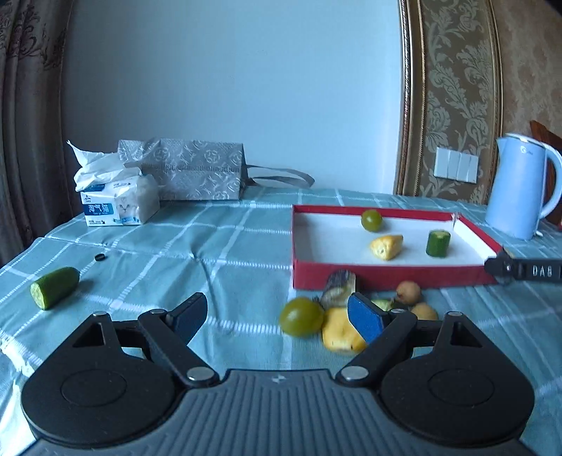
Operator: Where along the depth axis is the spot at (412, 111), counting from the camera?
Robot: The depth is 0.608 m.
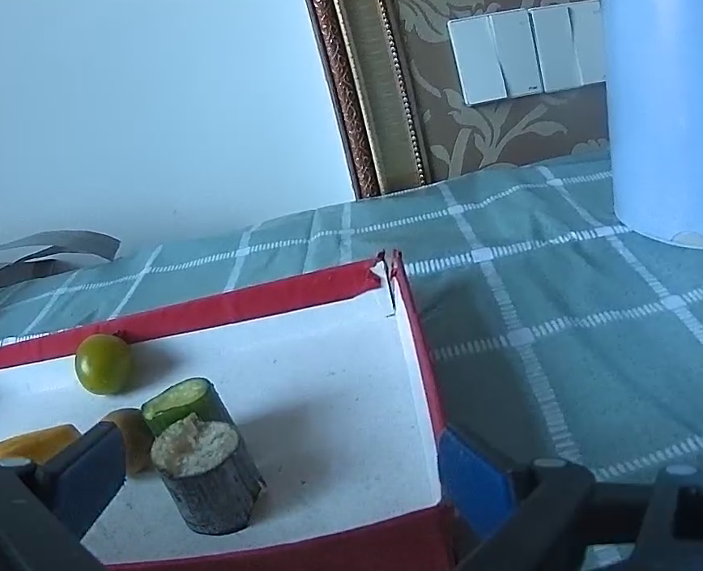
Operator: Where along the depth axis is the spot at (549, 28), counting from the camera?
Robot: The depth is 0.557 m.
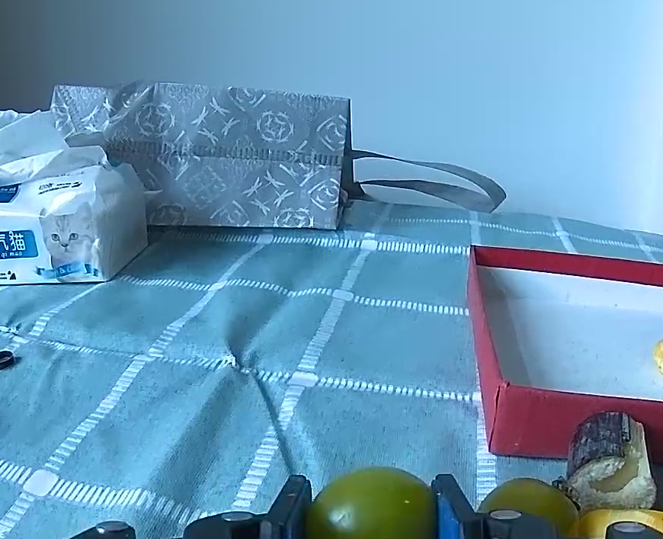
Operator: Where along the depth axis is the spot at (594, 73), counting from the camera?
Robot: The depth is 0.667 m.
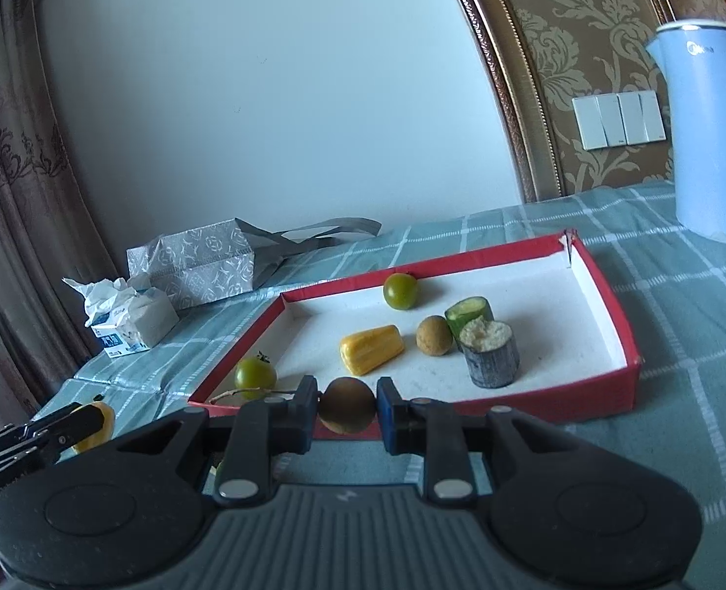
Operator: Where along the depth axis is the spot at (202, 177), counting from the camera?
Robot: The depth is 0.829 m.
